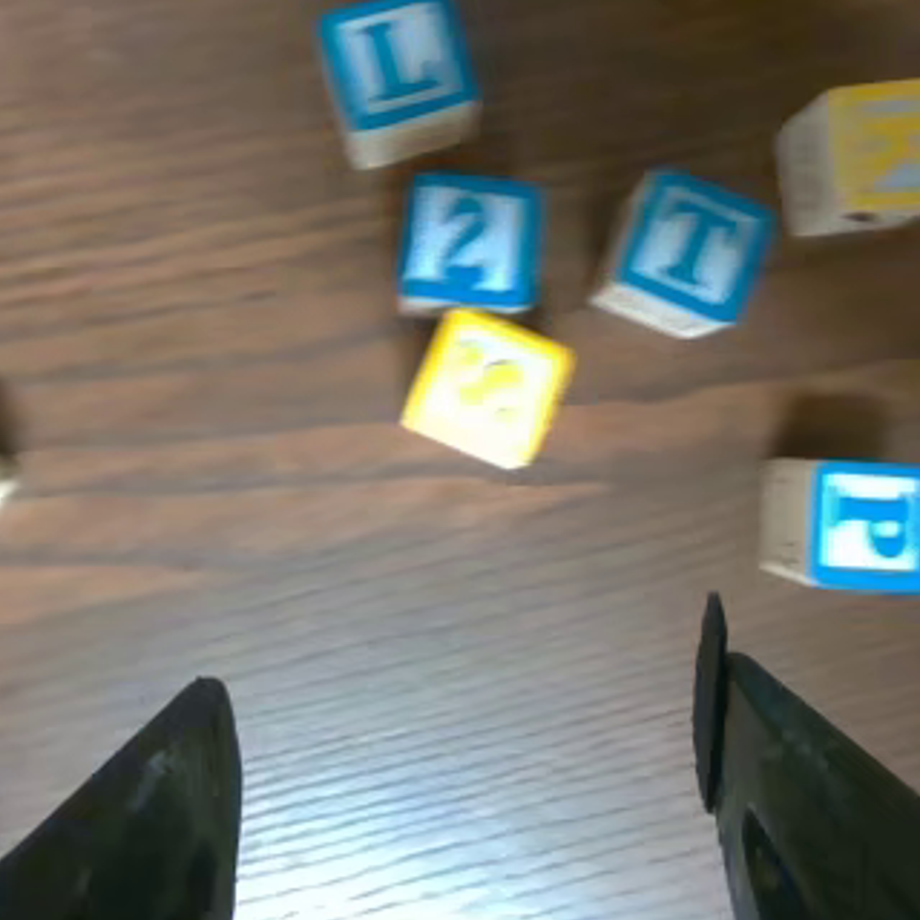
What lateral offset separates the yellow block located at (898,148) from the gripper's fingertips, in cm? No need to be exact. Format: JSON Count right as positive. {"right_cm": 11}
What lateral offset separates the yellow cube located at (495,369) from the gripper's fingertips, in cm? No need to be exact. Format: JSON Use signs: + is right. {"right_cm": 1}
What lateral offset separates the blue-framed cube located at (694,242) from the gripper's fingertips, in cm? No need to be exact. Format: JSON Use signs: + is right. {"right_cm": 6}
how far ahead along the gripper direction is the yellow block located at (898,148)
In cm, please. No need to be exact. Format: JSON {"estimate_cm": 16}
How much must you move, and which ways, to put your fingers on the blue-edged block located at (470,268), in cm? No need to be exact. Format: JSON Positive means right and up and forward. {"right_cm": 0, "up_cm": 1, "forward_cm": 14}
